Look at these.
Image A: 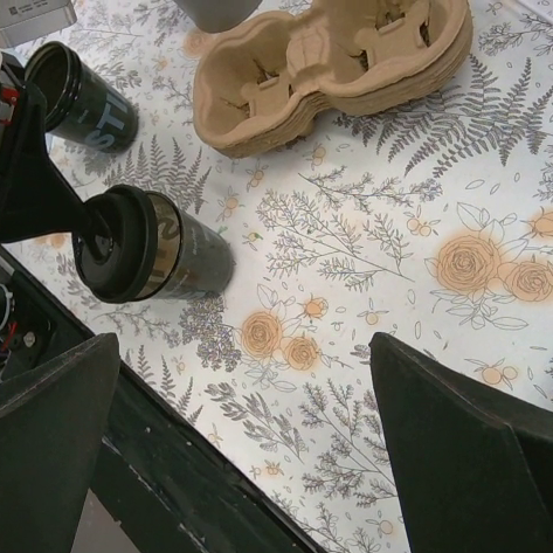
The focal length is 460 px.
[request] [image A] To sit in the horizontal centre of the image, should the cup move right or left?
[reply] right
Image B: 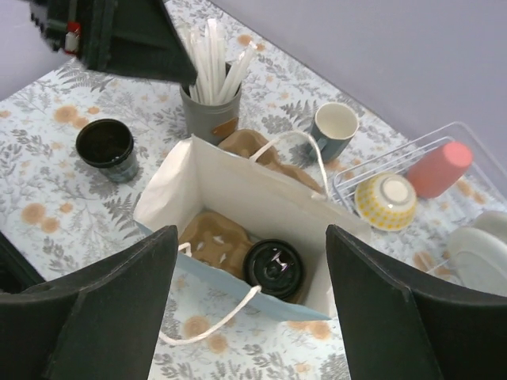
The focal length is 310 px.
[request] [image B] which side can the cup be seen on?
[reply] left
